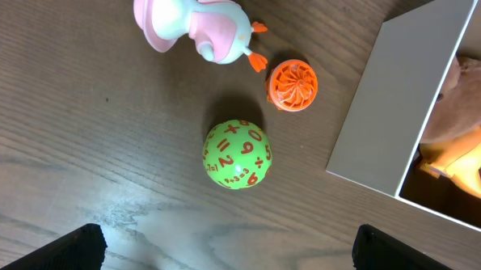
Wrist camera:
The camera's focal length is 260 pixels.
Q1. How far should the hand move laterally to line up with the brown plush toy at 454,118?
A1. Should be 0.214 meters right.

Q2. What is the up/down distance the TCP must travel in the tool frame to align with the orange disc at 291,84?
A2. Nudge it 0.012 meters up.

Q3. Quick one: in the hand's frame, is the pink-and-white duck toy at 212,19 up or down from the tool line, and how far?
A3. You'd move 0.071 meters up.

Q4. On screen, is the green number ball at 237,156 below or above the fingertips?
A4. In the picture, the green number ball at 237,156 is above the fingertips.

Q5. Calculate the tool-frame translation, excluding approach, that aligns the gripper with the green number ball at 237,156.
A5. Move 0.012 meters right and 0.033 meters down.

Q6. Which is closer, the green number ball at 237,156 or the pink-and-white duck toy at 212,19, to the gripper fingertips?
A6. The green number ball, it's closer.

